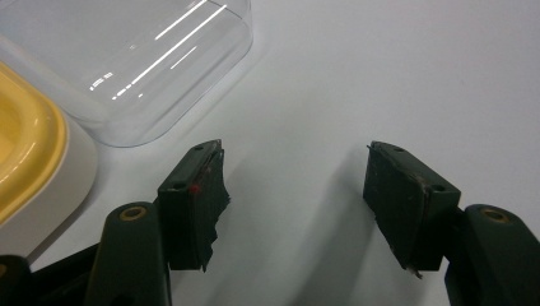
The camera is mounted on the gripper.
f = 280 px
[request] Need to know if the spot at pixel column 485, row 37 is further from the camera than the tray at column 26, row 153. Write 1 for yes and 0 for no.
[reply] 1
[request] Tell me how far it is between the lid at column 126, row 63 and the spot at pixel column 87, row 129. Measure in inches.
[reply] 1.5 in.
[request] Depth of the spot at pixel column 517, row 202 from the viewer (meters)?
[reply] 0.107 m.
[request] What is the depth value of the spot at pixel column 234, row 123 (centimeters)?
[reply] 12.0 cm.
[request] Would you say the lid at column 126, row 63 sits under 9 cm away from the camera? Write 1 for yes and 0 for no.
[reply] 0
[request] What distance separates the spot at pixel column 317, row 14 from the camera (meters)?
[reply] 0.149 m.
